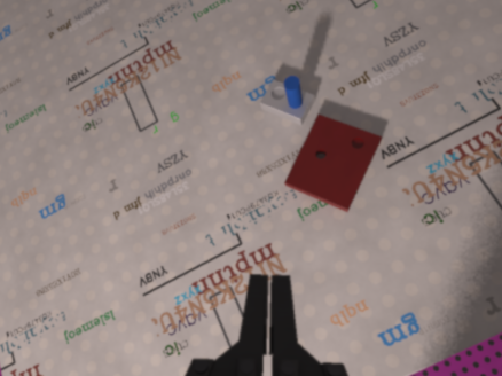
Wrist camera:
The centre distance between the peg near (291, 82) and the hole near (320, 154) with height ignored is 8 cm.
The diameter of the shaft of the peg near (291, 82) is 2 cm.
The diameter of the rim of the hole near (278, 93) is 2 cm.
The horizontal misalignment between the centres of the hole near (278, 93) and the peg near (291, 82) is 3 cm.
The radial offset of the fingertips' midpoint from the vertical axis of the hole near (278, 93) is 25 cm.
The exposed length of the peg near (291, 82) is 4 cm.
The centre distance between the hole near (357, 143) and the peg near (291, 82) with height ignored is 10 cm.
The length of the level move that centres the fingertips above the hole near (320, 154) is 16 cm.
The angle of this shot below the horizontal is 69 degrees.
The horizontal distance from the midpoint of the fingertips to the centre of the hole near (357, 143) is 18 cm.
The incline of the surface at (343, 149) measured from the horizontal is 0 degrees.
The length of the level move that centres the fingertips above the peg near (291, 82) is 23 cm.
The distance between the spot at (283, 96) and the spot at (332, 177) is 13 cm.
